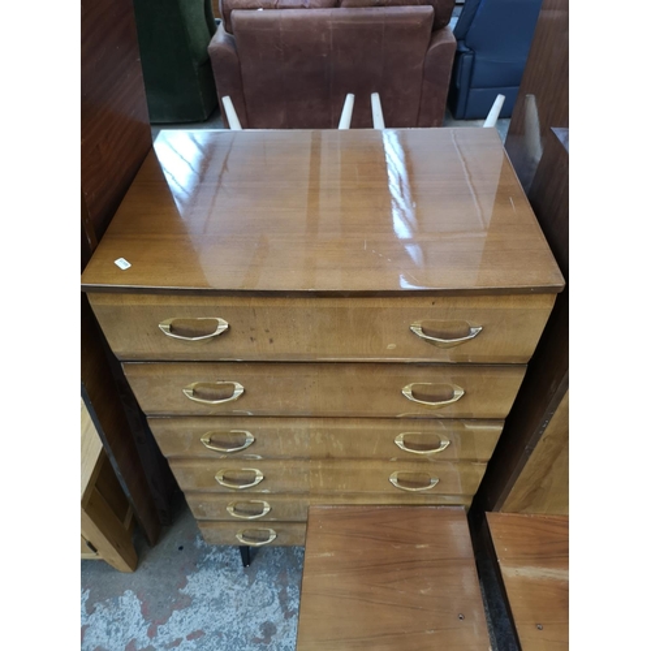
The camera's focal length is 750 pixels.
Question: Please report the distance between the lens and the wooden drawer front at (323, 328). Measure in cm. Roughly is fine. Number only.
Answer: 123

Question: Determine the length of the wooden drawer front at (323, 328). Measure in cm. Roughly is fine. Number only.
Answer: 71

